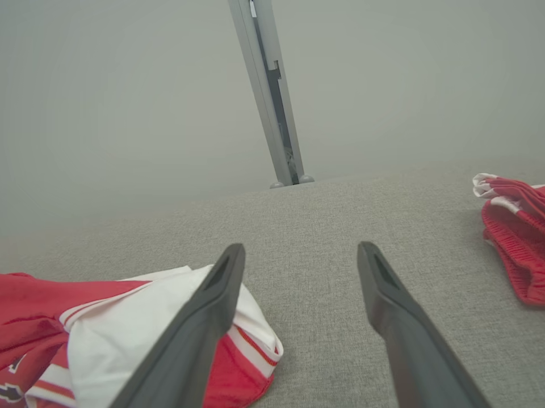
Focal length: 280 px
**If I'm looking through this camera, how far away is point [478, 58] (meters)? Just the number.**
0.543

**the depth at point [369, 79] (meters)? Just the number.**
0.592

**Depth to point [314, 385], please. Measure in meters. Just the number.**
0.159

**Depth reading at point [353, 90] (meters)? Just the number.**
0.606

